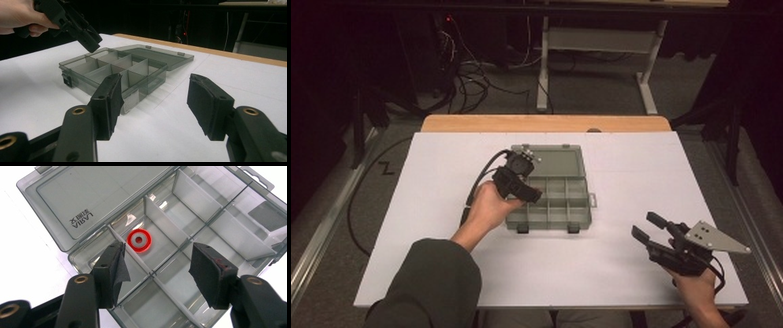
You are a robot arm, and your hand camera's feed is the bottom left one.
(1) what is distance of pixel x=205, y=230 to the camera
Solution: roughly 0.183 meters
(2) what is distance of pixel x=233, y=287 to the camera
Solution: roughly 0.068 meters
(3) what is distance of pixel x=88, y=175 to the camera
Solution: roughly 0.204 meters
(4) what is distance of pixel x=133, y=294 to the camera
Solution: roughly 0.164 meters
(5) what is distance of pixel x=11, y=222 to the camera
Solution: roughly 0.188 meters
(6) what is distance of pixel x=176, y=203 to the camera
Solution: roughly 0.192 meters
